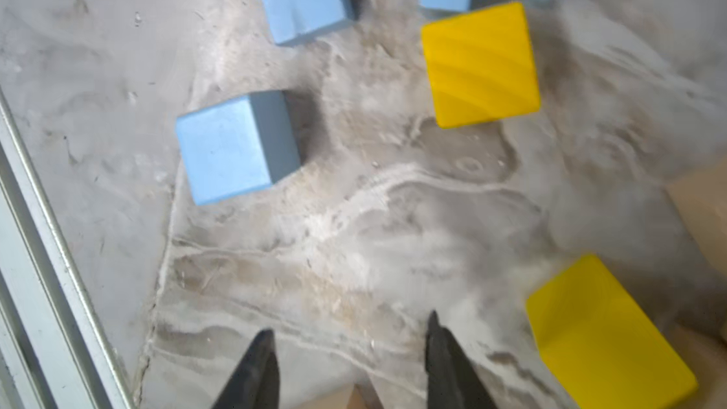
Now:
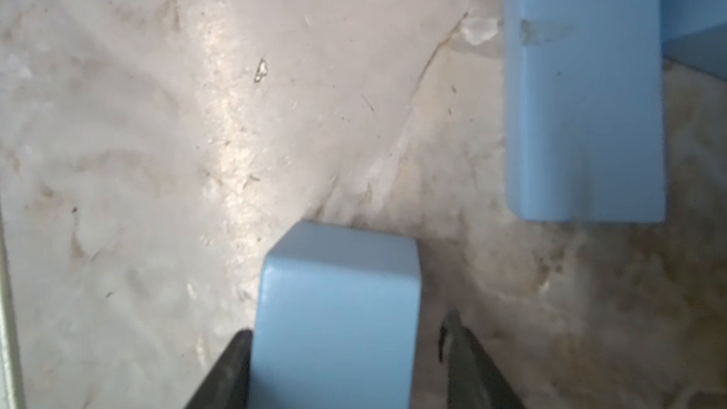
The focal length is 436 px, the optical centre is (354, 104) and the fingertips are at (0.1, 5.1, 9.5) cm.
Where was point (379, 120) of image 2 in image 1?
[207, 23]
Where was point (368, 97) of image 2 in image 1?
[198, 12]
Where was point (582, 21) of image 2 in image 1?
out of view
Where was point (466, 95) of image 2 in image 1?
out of view
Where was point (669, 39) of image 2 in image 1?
out of view
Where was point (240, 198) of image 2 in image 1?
[148, 97]
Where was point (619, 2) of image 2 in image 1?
out of view
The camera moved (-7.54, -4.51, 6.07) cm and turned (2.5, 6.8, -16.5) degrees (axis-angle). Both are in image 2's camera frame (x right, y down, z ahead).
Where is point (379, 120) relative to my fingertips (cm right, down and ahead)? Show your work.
Same point in image 1: (207, 23)
Lens distortion: small
Without the rotation = (207, 23) rotated by (-2.5, -6.8, 16.5) degrees = (177, -8)
Shift in x = 177 − 379 = -202 px
Pixels from centre = 177 − 354 = -177 px
Depth = (focal length × move right − pixels from centre × move ahead) ÷ shift = (436 × (-7.54) − (-177) × 6.07) ÷ (-202) = (-3287.44 − (-1074.39)) ÷ (-202) = -2213.05 ÷ (-202) = 11.0 cm
Right of the camera = (x − centre x) × depth ÷ focal length = (379 − 354) × 11.0 ÷ 436 = 0.6 cm
Down from the camera = (y − centre y) × depth ÷ focal length = (120 − 104) × 11.0 ÷ 436 = 0.4 cm
Offset = (right, down, depth) − fingertips = (0.6, 0.4, 11.0) − (0.1, 5.1, 9.5) = (0.5, -4.7, 1.5) cm
Between the fingers? no
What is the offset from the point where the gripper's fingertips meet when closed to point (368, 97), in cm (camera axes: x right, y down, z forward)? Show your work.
Same point in image 1: (198, 12)
Lens distortion: small
Without the rotation = (198, 12) rotated by (-2.5, -6.8, 16.5) degrees = (171, -22)
Shift in x = 171 − 368 = -197 px
Pixels from centre = 171 − 354 = -183 px
Depth = (focal length × move right − pixels from centre × move ahead) ÷ shift = (436 × (-7.54) − (-183) × 6.07) ÷ (-197) = (-3287.44 − (-1110.81)) ÷ (-197) = -2176.63 ÷ (-197) = 11.0 cm
Right of the camera = (x − centre x) × depth ÷ focal length = (368 − 354) × 11.0 ÷ 436 = 0.4 cm
Down from the camera = (y − centre y) × depth ÷ focal length = (97 − 104) × 11.0 ÷ 436 = -0.2 cm
Offset = (right, down, depth) − fingertips = (0.4, -0.2, 11.0) − (0.1, 5.1, 9.5) = (0.3, -5.3, 1.5) cm
Between the fingers? no
